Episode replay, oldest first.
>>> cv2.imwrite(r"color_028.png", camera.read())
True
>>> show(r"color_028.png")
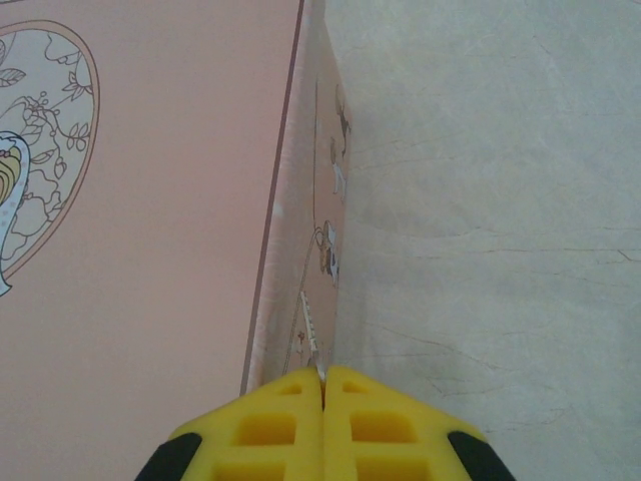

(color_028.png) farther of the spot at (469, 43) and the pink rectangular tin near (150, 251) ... the spot at (469, 43)
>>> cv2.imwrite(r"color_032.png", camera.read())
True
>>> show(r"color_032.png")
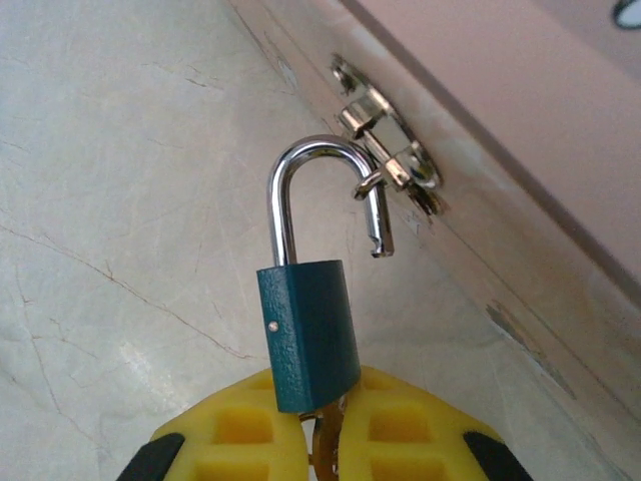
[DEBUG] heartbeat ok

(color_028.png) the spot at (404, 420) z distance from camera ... 6.9cm
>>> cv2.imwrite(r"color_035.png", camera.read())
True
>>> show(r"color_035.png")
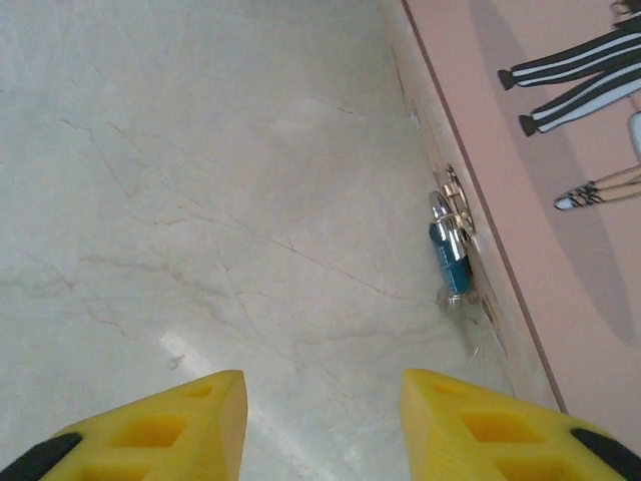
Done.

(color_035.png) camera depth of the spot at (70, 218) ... 25.3cm
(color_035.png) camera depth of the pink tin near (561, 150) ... 10.3cm
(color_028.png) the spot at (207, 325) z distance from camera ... 10.2cm
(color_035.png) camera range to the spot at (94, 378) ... 23.1cm
